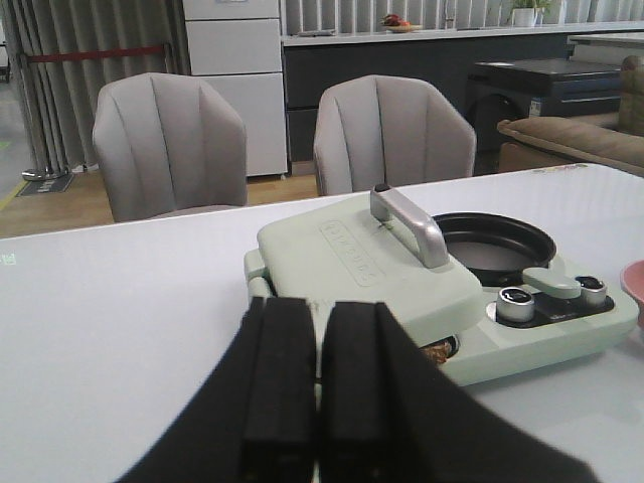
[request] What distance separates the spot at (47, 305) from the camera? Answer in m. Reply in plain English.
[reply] The camera is separated from the spot at (47, 305) by 0.635 m.
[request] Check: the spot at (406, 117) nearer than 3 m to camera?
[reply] Yes
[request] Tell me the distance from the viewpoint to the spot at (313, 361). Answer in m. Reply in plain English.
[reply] In this image, the depth of the spot at (313, 361) is roughly 0.091 m.
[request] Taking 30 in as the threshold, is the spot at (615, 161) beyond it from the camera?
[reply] Yes
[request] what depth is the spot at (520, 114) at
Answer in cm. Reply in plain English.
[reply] From where the picture was taken, the spot at (520, 114) is about 211.6 cm away.
